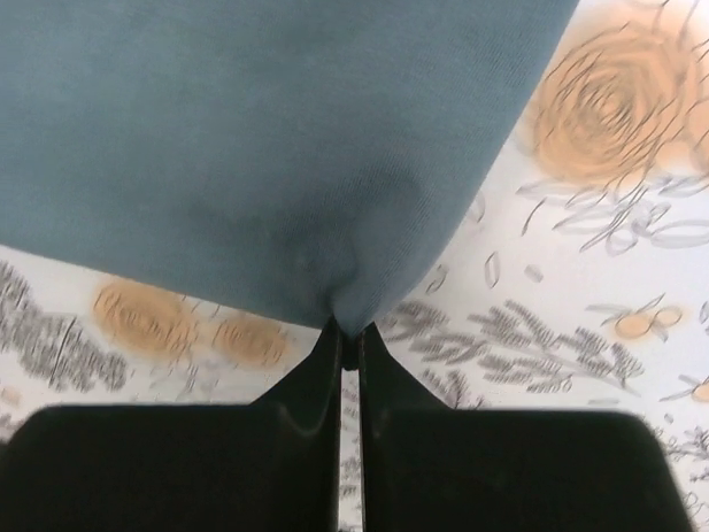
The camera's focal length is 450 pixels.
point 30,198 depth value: 14.1 cm
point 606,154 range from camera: 12.6 cm
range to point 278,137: 12.6 cm
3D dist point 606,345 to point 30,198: 20.0 cm
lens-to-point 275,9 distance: 11.0 cm
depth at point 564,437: 3.2 cm
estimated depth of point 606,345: 16.1 cm
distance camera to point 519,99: 11.6 cm
